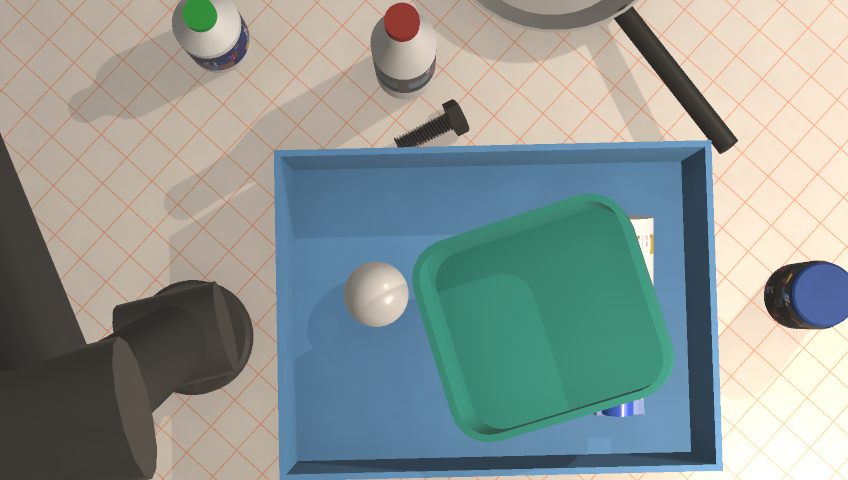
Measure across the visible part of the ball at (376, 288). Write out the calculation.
Real size: about 6.1 cm
Opposite edges: (376, 262), (376, 326)
Size in the image = 326 - 262 = 64 px
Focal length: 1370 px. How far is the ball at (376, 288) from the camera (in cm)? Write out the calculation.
Distance = focal length * real size / size in the image = 1370 * 6.1 / 64 = 130.6 cm
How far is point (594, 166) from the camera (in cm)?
137.1
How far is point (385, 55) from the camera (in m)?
1.22
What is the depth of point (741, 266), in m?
1.37
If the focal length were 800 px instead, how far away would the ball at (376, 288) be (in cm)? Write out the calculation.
Distance = focal length * real size / size in the image = 800 * 6.1 / 64 = 76.2 cm
